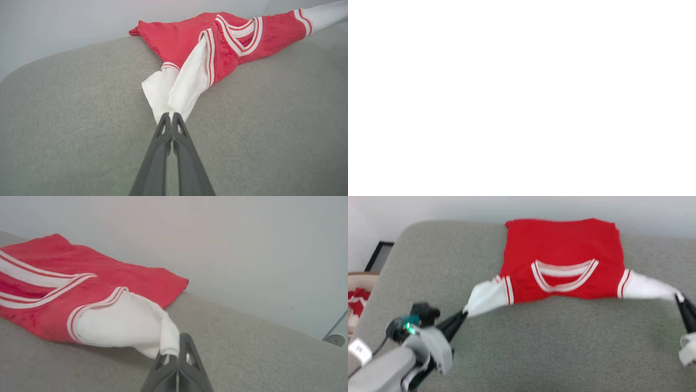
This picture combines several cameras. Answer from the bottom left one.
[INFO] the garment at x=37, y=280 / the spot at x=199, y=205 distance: 33cm
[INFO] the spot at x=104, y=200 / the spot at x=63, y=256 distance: 22cm
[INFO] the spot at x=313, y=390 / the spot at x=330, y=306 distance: 28cm
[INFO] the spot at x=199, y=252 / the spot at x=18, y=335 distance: 38cm
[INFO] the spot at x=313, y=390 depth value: 23cm
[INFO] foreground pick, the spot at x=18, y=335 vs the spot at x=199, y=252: the spot at x=18, y=335
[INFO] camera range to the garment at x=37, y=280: 24cm
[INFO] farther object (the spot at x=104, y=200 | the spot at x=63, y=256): the spot at x=104, y=200
